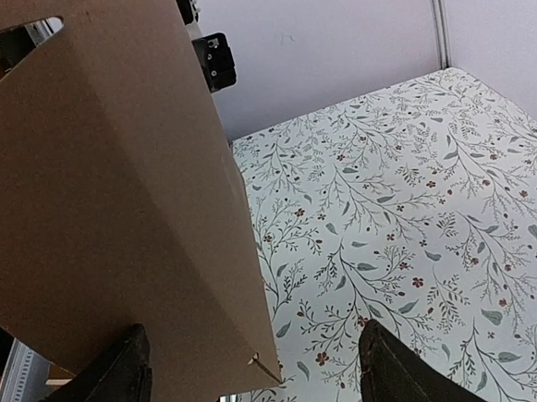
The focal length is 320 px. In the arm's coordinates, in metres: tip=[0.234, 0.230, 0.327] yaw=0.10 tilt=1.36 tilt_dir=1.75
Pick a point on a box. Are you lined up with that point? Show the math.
Box: at (102, 219)
Going straight down, the gripper lands: below the picture
Gap right in the picture ≈ -0.023 m
Gap up in the picture ≈ 0.014 m
Picture right, in the arm's axes = (cos(yaw), sin(yaw)) = (cos(0.10), sin(0.10)) = (0.995, 0.100)
Picture up, in the arm's axes = (-sin(yaw), cos(yaw)) = (-0.100, 0.995)
Move = gap right × picture right + gap up × picture up = -0.023 × (0.995, 0.100) + 0.014 × (-0.100, 0.995) = (-0.024, 0.012) m
Goal = tip + move = (0.234, 0.230) + (-0.024, 0.012) = (0.210, 0.242) m
Length of the move = √((-0.024)² + 0.012²) = 0.027 m
Lined up (within 0.02 m)? 0.027 ≥ 0.02, so no
